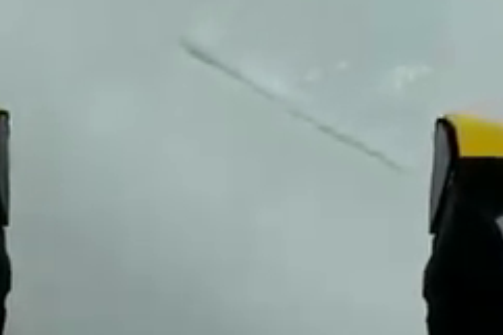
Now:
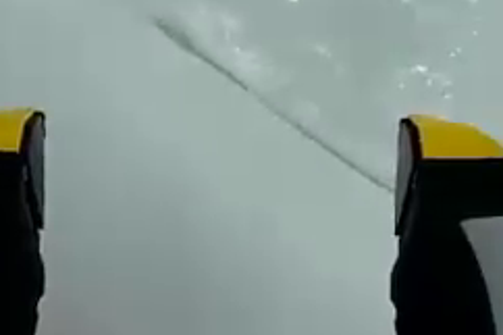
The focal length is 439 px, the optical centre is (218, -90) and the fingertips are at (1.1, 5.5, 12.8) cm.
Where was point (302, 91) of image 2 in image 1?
[314, 96]
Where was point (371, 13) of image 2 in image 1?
[364, 25]
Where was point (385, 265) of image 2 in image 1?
[418, 262]
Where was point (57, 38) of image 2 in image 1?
[87, 63]
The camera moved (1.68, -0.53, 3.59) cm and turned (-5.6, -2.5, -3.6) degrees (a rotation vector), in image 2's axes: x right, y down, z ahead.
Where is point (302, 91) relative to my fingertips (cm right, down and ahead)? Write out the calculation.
Match in image 1: (314, 96)
Lens distortion: large, but it mostly cancels out here
Corrected for the turn = (314, 96) rotated by (5.6, 2.5, 3.6) degrees = (320, 55)
Disparity in y = 55 - 91 = -36 px
Pixels from centre = 55 - (-90) = 145 px
Depth = (focal length * move down - pixels from centre * move ahead) / disparity = (439 * (-0.53) - 145 * 3.59) / (-36) = (-232.67 - 520.55) / (-36) = -753.22 / (-36) = 20.9 cm
Right of the camera ~ 4.3 cm
Down from the camera ~ 9.3 cm
From the fingertips = (right, down, depth) - fingertips = (4.3, 9.3, 20.9) - (1.1, 5.5, 12.8) = (3.2, 3.8, 8.1) cm
Between the fingers? no
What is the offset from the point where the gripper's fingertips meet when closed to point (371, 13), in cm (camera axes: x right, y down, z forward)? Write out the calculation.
Match in image 1: (364, 25)
Lens distortion: too large to triangulate
Depth ~ 27.3 cm
Right of the camera ~ 10.1 cm
Down from the camera ~ 6.8 cm
From the fingertips = (right, down, depth) - fingertips = (10.1, 6.8, 27.3) - (1.1, 5.5, 12.8) = (9.0, 1.3, 14.5) cm
Between the fingers? no
